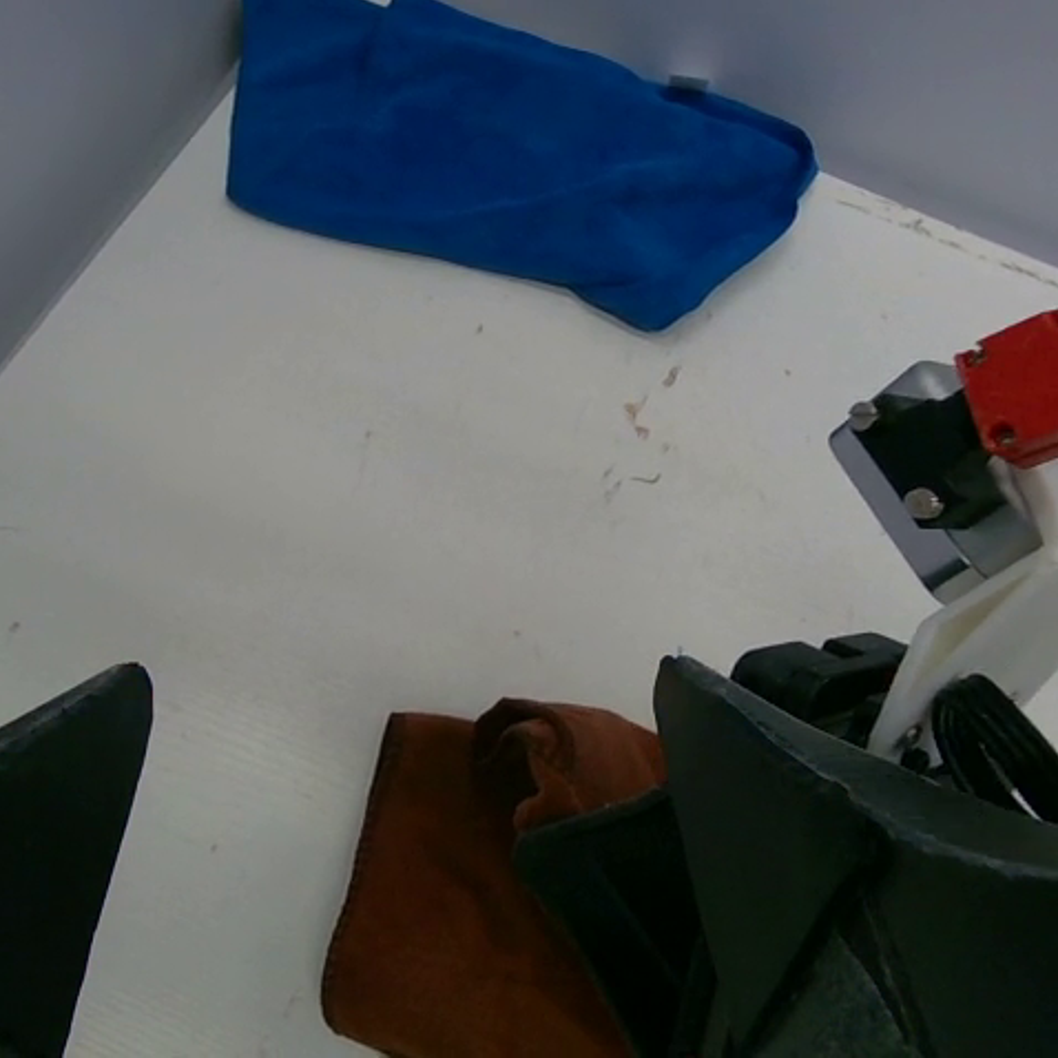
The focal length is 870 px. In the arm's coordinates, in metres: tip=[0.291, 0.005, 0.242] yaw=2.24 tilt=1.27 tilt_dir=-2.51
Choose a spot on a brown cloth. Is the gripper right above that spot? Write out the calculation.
Brown cloth: at (450, 963)
Where the gripper would land: (369, 824)
Gap right in the picture: about 0.033 m
Gap up in the picture: about -0.052 m
Picture right, in the arm's axes = (cos(yaw), sin(yaw)) = (cos(2.24), sin(2.24)) = (-0.620, 0.784)
Picture up, in the arm's axes = (-sin(yaw), cos(yaw)) = (-0.784, -0.620)
Move = gap right * picture right + gap up * picture up = 0.033 * (-0.620, 0.784) + (-0.052) * (-0.784, -0.620) = (0.020, 0.058) m
Goal = tip + move = (0.291, 0.005) + (0.020, 0.058) = (0.311, 0.063) m
Length of the move = sqrt(0.020^2 + 0.058^2) = 0.061 m
Lined up (within 0.02 m)? 0.061 >= 0.02, so no
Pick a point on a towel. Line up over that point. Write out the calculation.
Towel: at (417, 127)
Where the gripper would land: (369, 824)
Gap right in the picture: about 0.014 m
Gap up in the picture: about 0.384 m
Picture right, in the arm's axes = (cos(yaw), sin(yaw)) = (cos(2.24), sin(2.24)) = (-0.620, 0.784)
Picture up, in the arm's axes = (-sin(yaw), cos(yaw)) = (-0.784, -0.620)
Move = gap right * picture right + gap up * picture up = 0.014 * (-0.620, 0.784) + 0.384 * (-0.784, -0.620) = (-0.310, -0.227) m
Goal = tip + move = (0.291, 0.005) + (-0.310, -0.227) = (-0.019, -0.222) m
Length of the move = sqrt((-0.310)^2 + (-0.227)^2) = 0.384 m
Already lined up (within 0.02 m)? 0.384 >= 0.02, so no
